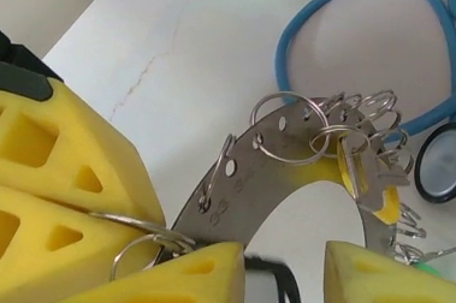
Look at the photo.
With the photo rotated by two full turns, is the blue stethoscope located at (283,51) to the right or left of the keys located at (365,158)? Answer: left
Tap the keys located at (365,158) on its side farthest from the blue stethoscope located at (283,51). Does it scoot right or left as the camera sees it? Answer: left
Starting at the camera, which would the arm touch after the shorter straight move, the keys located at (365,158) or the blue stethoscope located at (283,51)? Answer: the keys
